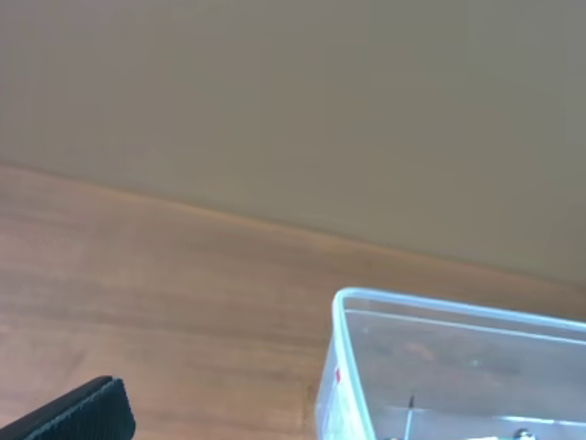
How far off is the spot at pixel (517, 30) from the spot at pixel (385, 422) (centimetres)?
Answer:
45.2 cm
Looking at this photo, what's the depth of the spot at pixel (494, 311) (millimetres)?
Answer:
355 mm
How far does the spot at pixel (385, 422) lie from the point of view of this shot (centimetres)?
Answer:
36.5 cm
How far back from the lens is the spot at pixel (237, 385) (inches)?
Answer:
14.8 in
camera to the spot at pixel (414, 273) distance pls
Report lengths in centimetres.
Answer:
60.4 cm
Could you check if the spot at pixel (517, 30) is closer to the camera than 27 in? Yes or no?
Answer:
yes
